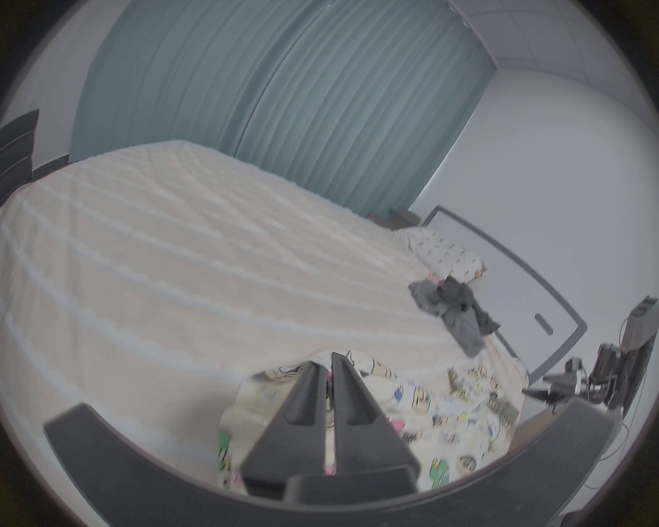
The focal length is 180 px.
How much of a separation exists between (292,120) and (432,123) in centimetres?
126.7

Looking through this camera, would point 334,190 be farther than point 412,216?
No

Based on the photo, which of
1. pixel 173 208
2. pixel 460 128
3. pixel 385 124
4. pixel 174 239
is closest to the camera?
pixel 174 239

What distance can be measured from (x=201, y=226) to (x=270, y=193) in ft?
1.354

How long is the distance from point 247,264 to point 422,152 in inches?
73.96

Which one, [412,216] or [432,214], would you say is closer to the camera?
[432,214]

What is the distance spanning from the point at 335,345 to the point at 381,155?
1.591m

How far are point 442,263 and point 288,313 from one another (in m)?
1.103

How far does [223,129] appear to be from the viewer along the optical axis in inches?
36.13

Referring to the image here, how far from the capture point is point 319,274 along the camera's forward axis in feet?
1.219

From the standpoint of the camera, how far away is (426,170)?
60.79 inches

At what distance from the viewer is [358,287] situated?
41.4 cm

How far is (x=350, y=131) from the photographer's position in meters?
1.175

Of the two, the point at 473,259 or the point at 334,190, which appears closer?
the point at 473,259

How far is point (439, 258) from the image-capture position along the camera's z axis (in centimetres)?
105.7

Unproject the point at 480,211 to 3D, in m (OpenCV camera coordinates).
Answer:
(1.200, -0.415, 1.110)

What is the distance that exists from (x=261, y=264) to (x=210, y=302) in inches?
4.80

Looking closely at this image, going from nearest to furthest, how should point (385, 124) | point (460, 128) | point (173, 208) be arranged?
1. point (173, 208)
2. point (385, 124)
3. point (460, 128)

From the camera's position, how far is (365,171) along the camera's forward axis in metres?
1.393

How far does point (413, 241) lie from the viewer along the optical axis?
122.8 cm

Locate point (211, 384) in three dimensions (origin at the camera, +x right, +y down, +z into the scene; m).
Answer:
(-0.108, 0.112, 0.127)

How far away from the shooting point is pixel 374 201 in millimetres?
1671

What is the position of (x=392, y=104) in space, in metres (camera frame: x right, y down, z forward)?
(0.517, -1.284, 1.081)
